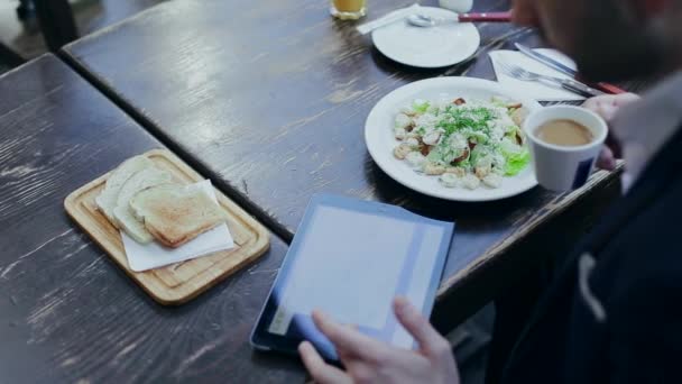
How much length does the white plate at column 436, row 91 have, in cm? A rough figure will do. Don't use digits.
Answer: Twenty-four centimetres
How much length does the cutlery on plate at column 565, row 70 have, in cm? A rough figure will do. Don't use digits.
Answer: Nineteen centimetres
How much length does the fork at column 547, row 80 have, in cm? A rough figure will do. Don't use digits.
Answer: Seventeen centimetres
Width of the tablet at column 352, row 273 please. Report lengths in cm. A rough figure will do. Don't use digits.
Answer: Twenty-one centimetres
